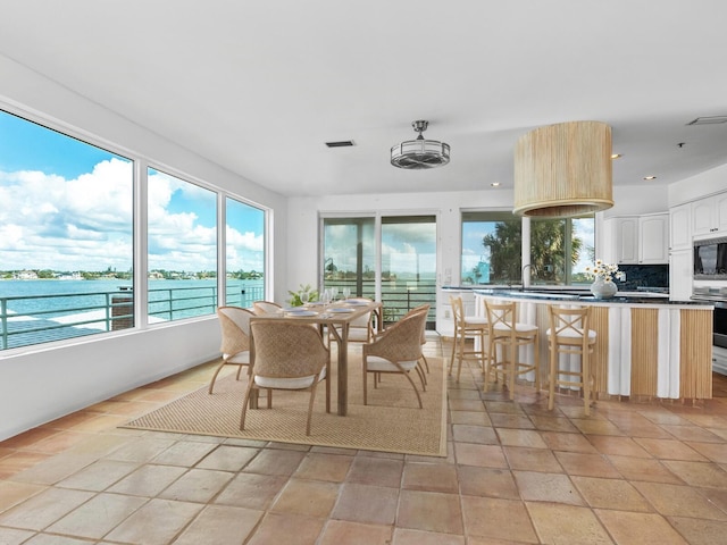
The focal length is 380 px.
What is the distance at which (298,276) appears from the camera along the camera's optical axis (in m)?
7.36

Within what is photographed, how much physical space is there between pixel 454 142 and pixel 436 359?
8.96 ft

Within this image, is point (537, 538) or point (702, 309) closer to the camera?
point (537, 538)

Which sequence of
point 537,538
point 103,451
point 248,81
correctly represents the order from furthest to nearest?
point 248,81, point 103,451, point 537,538

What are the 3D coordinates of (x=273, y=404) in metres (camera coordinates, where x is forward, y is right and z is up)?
(3.29, -0.79, -1.16)

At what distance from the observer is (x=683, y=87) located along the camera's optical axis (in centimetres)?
289

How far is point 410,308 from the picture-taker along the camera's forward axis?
7137mm

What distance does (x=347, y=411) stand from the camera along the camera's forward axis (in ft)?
10.1

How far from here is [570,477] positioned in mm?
2107

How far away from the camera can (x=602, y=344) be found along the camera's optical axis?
350 centimetres

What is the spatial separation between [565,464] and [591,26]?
8.41 feet

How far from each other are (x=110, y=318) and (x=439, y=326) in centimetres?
506

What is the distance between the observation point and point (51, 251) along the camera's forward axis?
15.3 ft

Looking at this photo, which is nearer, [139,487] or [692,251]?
[139,487]

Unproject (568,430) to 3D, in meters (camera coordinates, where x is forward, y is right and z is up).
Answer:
(2.76, 1.50, -1.16)

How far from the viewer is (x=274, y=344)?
101 inches

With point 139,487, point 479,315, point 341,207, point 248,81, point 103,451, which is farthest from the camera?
point 341,207

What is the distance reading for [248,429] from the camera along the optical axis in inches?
108

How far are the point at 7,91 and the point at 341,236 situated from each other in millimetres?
5218

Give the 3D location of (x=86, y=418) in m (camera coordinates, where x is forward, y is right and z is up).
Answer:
(2.95, -2.17, -1.14)

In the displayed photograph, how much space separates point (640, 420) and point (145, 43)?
4.46 m

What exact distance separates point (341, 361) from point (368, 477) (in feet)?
3.32
